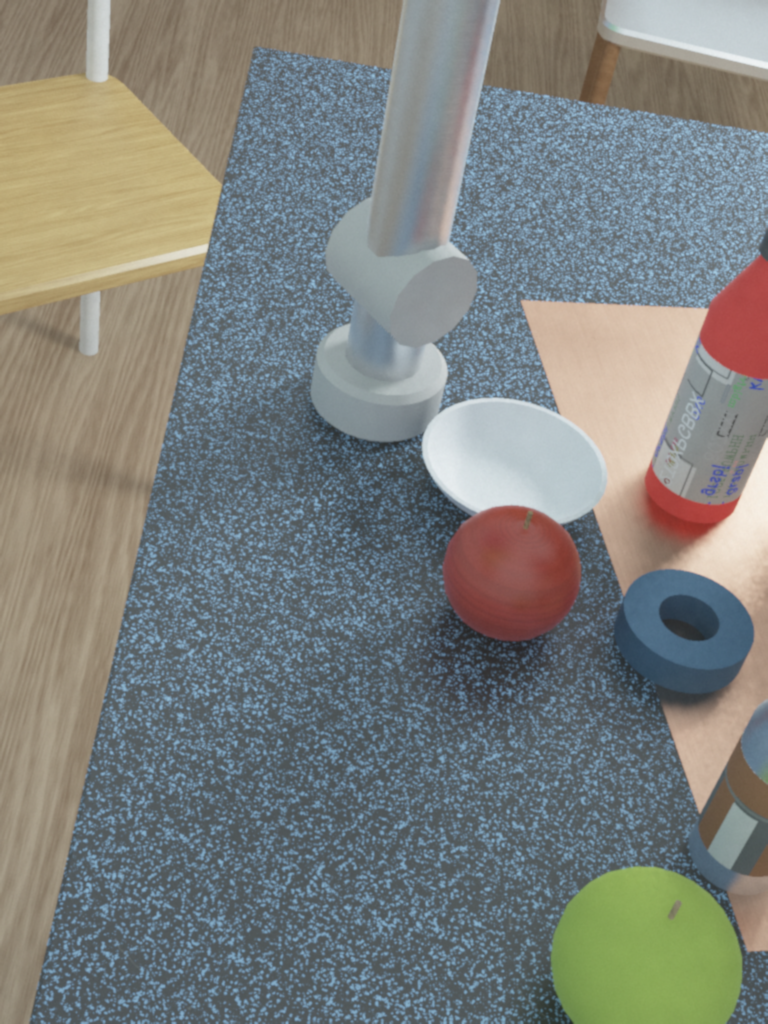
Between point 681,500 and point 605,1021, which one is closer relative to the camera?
point 605,1021

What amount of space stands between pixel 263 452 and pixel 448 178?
0.610ft

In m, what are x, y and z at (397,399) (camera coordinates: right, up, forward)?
(0.008, 0.063, 0.828)

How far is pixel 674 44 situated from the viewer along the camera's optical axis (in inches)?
92.17

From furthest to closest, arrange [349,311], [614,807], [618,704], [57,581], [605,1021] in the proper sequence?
[57,581]
[349,311]
[618,704]
[614,807]
[605,1021]

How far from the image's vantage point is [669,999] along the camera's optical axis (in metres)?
0.56

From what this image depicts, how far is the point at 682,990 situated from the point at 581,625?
0.807ft

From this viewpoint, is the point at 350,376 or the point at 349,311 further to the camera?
the point at 349,311

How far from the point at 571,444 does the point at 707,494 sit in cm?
8.1

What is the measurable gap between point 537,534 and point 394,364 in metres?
0.16

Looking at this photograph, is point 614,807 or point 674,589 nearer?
point 614,807

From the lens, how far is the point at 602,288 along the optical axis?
1003mm

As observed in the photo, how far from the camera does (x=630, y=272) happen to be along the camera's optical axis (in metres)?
1.02

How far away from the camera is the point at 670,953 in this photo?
0.56 meters

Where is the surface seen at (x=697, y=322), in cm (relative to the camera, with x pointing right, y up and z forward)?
(21.0, 12.7, 99.1)

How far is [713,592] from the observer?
0.78 metres

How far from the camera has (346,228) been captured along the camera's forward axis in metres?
0.80

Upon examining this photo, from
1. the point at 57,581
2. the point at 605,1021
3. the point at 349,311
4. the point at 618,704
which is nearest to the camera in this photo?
the point at 605,1021

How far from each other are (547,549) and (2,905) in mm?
1077

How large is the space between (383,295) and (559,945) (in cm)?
35.3

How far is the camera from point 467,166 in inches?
42.94

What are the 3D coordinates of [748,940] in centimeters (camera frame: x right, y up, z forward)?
(16.0, -18.8, 64.9)

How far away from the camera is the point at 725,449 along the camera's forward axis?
80.6 centimetres
